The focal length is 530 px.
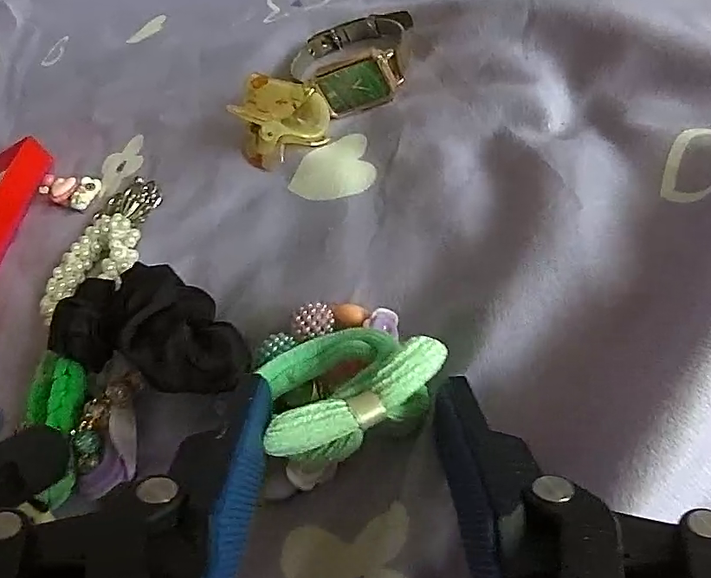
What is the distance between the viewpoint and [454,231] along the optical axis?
6.32 inches

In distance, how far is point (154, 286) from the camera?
0.145 meters

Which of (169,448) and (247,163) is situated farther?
(247,163)

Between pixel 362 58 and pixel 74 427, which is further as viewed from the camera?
pixel 362 58

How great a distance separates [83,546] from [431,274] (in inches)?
4.60

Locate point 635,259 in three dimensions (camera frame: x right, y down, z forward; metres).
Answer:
(0.074, -0.007, 0.127)

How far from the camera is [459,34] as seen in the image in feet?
0.689

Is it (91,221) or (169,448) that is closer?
(169,448)

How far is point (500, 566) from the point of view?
0.070 m

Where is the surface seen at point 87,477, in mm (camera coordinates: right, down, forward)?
(-86, 62, 149)

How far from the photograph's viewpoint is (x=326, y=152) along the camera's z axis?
0.210m

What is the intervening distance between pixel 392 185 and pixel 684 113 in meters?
0.107

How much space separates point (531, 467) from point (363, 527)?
1.82 inches

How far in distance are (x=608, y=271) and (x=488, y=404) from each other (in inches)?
1.86

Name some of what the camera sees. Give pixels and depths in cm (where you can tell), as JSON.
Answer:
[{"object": "mint band", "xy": [356, 386]}, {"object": "lilac flowered bedsheet", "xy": [642, 195], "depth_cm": 14.0}]

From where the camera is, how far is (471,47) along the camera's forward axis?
20.4cm

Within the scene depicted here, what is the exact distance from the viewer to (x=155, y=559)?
6.6cm

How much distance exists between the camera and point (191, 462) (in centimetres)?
9.0
